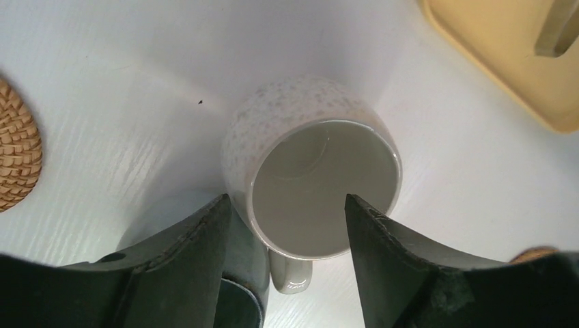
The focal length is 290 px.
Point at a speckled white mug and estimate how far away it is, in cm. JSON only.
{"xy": [308, 149], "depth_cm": 21.3}
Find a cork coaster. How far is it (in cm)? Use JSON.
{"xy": [20, 149], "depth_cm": 17.4}
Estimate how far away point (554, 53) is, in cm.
22.3
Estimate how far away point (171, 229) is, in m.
0.10
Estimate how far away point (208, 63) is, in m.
0.18
